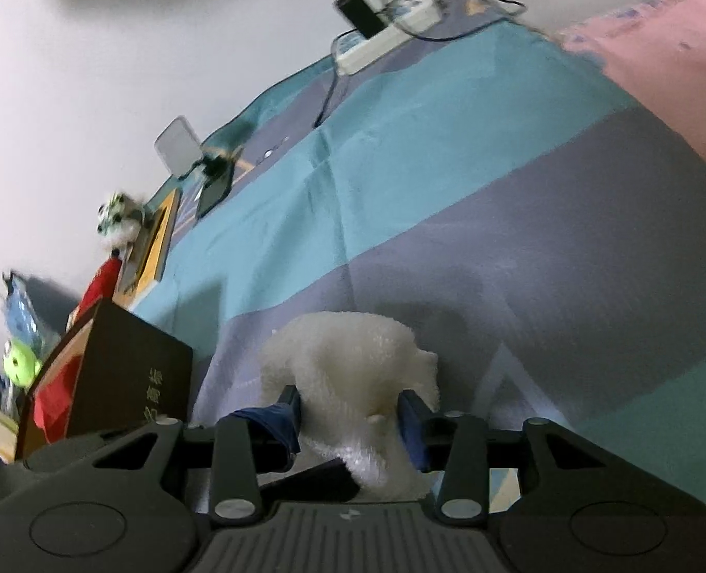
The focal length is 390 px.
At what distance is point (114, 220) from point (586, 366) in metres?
0.741

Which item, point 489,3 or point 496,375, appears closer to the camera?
point 496,375

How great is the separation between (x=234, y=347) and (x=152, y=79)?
1.572 feet

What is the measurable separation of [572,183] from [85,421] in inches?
14.08

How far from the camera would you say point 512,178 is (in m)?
0.223

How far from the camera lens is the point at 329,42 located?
0.496 m

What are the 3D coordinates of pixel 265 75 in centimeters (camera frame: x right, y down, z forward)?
(-13.4, -33.0, 52.5)

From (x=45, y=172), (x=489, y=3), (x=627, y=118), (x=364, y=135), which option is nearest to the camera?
(x=627, y=118)

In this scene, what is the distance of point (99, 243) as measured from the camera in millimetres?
704

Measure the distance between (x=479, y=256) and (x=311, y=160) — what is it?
229 mm

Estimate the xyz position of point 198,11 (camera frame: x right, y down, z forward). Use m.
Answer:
(-0.222, -0.404, 0.422)

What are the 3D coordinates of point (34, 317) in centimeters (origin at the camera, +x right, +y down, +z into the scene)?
(-73.8, 6.1, 66.7)

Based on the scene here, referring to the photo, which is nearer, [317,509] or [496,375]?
[317,509]

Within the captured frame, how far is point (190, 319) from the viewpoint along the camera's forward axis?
0.382 metres

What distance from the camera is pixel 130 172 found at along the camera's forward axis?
606 mm

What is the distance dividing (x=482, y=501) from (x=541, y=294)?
0.140 meters

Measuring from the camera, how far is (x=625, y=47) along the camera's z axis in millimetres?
277

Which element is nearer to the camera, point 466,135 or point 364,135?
point 466,135

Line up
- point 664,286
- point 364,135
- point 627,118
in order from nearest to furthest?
point 664,286
point 627,118
point 364,135

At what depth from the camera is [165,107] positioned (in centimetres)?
53.1

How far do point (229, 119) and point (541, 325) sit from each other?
1.910 ft

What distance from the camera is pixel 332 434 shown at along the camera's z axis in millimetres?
122

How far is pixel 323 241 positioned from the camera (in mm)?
304
